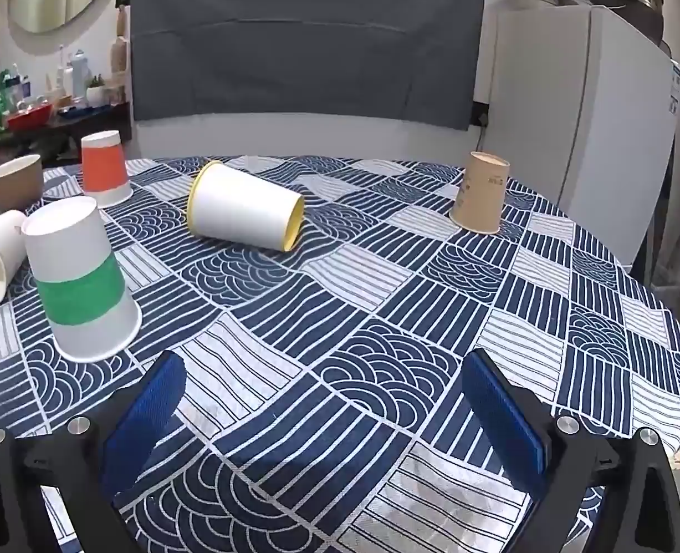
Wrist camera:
**Question:** Camera-to-spot at pixel <586, 96> range? A rough figure will do.
**Answer:** 57 cm.

**Question:** Is it the case that the spot at pixel <287, 253> lies farther from the camera than the spot at pixel <372, 416>?
**Answer:** Yes.

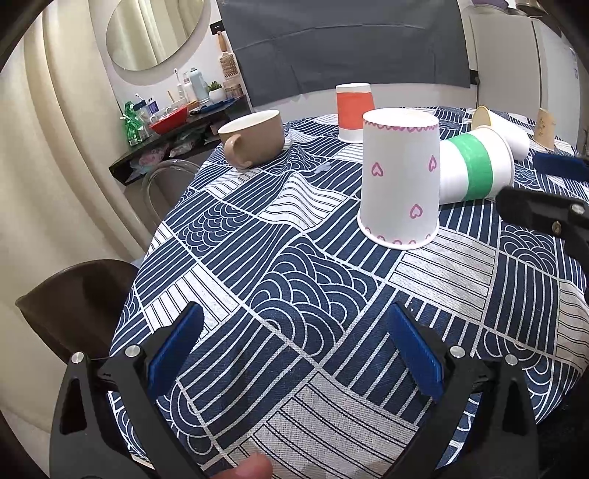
**Question:** Camera-to-spot at pixel <265, 312> range? A rough figure will do.
**Answer:** 13 cm.

**Question:** Is it the case that the spot at pixel <194, 390> lies farther from the camera than the spot at pixel <302, 44>?
**Answer:** No.

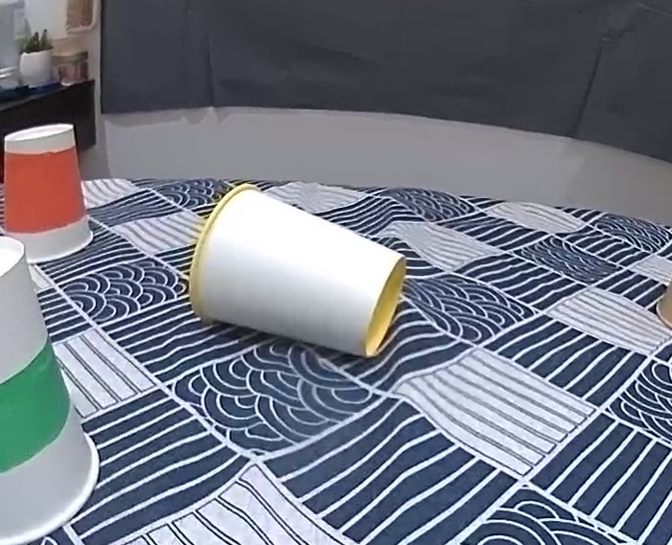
**Question:** Camera-to-spot at pixel <519, 179> range? A rough figure will do.
**Answer:** 106 cm.

**Question:** Is it the case that the spot at pixel <91, 209> lies farther from the camera than the spot at pixel <133, 502>?
**Answer:** Yes.

